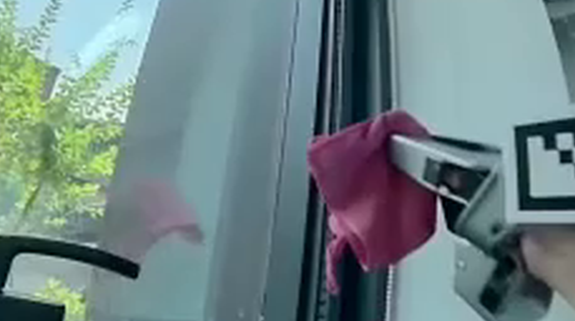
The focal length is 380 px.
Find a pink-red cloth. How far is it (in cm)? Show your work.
Position in the image: (380, 214)
Edge pixels: (364, 123), (386, 264)
Apparent size = √((386 - 364)² + (264 - 123)²) = 143 px
Physical size ≈ 11.9 cm
Distance = focal length × physical size / apparent size = 380 × 11.9 / 143 = 31.6 cm
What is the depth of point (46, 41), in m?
0.32
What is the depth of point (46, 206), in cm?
31.3
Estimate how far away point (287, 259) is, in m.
0.46
